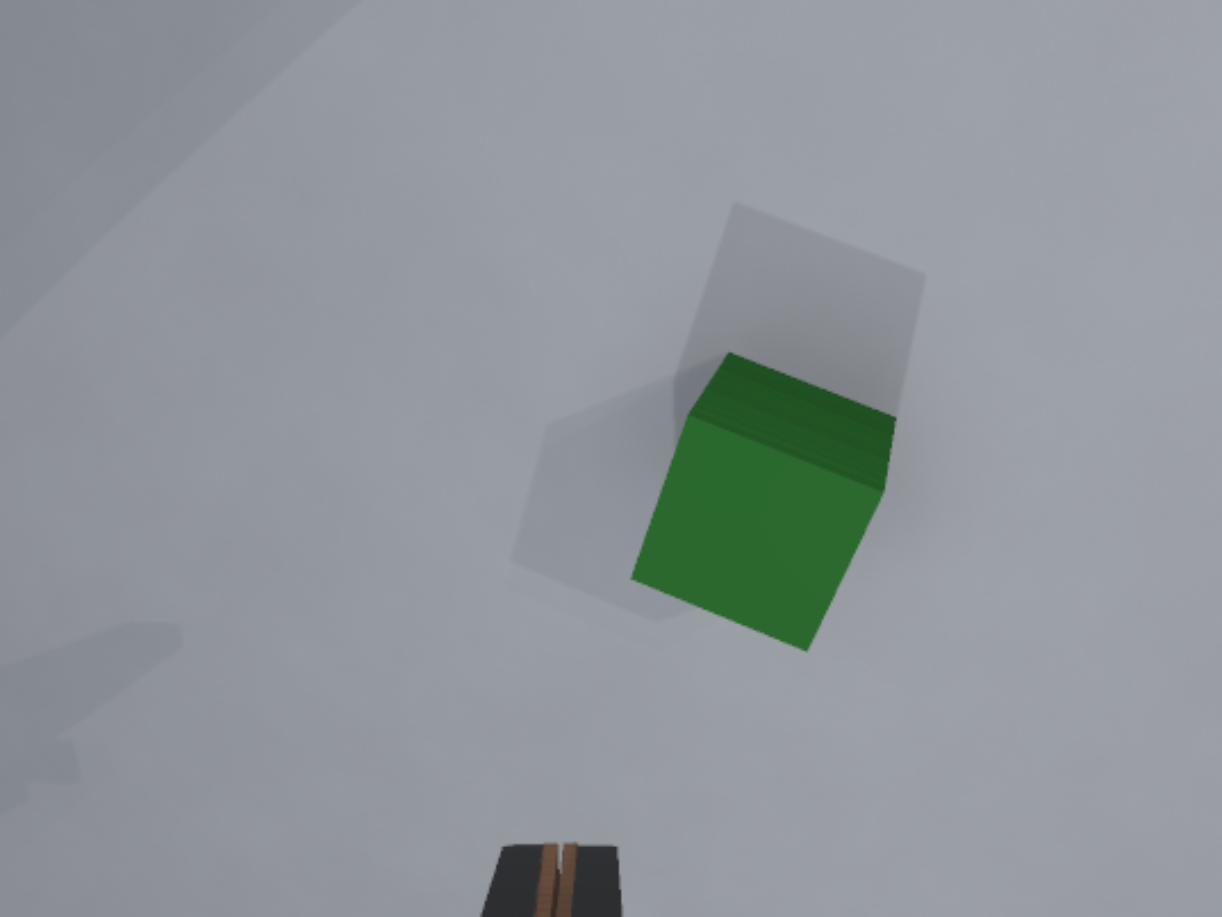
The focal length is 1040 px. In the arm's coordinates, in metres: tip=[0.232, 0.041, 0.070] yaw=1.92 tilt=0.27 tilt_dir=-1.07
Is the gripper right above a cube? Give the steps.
Cube: at (765, 499)
Spot straight below the gripper: (747, 460)
Gap right in the picture ≈ 0.005 m
Gap up in the picture ≈ -0.009 m
Picture right, in the arm's axes = (cos(yaw), sin(yaw)) = (cos(1.92), sin(1.92)) = (-0.342, 0.940)
Picture up, in the arm's axes = (-sin(yaw), cos(yaw)) = (-0.940, -0.342)
Move = gap right * picture right + gap up * picture up = 0.005 * (-0.342, 0.940) + (-0.009) * (-0.940, -0.342) = (0.007, 0.008) m
New position = tip + move = (0.232, 0.041) + (0.007, 0.008) = (0.239, 0.049) m
Distance to move = sqrt(0.007^2 + 0.008^2) = 0.011 m
Lined up (within 0.02 m)? 0.011 < 0.02, so yes
